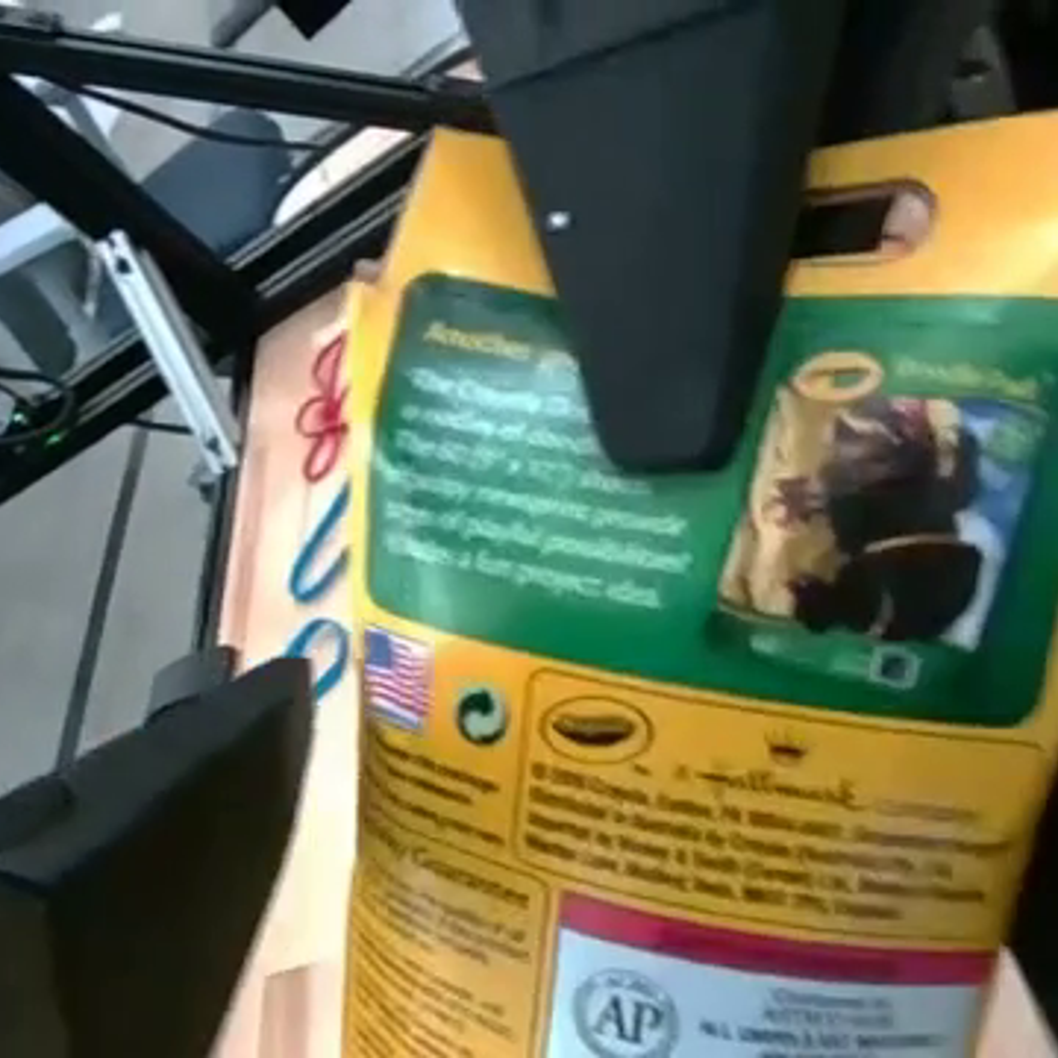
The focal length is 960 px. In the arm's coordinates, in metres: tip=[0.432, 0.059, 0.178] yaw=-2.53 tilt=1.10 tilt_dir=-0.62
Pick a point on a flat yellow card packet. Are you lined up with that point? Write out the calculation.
Flat yellow card packet: at (733, 589)
Spot straight below the gripper: (622, 694)
Gap right in the image ≈ 0.025 m
Gap up in the image ≈ -0.009 m (measured in the arm's xy plane; from this camera angle, the point appears above the landing spot)
Image right, in the arm's axes = (cos(yaw), sin(yaw)) = (cos(-2.53), sin(-2.53)) = (-0.819, -0.574)
Image up, in the arm's axes = (-sin(yaw), cos(yaw)) = (0.574, -0.819)
Move = gap right × image right + gap up × image up = 0.025 × (-0.819, -0.574) + (-0.009) × (0.574, -0.819) = (-0.026, -0.007) m
New position = tip + move = (0.432, 0.059) + (-0.026, -0.007) = (0.406, 0.052) m
Distance to move = √((-0.026)² + (-0.007)²) = 0.027 m
Lined up (within 0.02 m)? 0.027 ≥ 0.02, so no
